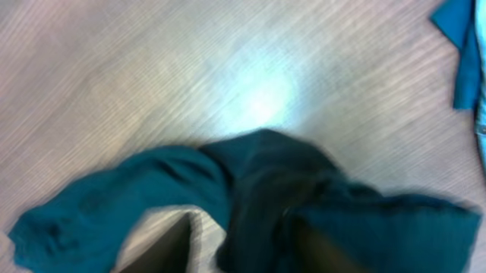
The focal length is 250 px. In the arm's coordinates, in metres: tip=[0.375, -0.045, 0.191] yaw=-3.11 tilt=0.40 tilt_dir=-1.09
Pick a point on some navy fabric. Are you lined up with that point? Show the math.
Navy fabric: pixel (452, 17)
Going straight down, the gripper lands at: (272, 153)
Gap right in the picture ≈ 0.178 m
Gap up in the picture ≈ 0.142 m
Picture right, in the arm's axes = (cos(yaw), sin(yaw)) = (cos(-3.11), sin(-3.11)) = (-1.000, -0.032)
Picture up, in the arm's axes = (-sin(yaw), cos(yaw)) = (0.032, -1.000)
Move = gap right · picture right + gap up · picture up = 0.178 · (-1.000, -0.032) + 0.142 · (0.032, -1.000) = (-0.173, -0.148) m
New position = tip + move = (0.375, -0.045) + (-0.173, -0.148) = (0.202, -0.193) m
Length of the move = √((-0.173)² + (-0.148)²) = 0.228 m
Lined up (within 0.02 m)? 0.228 ≥ 0.02, so no
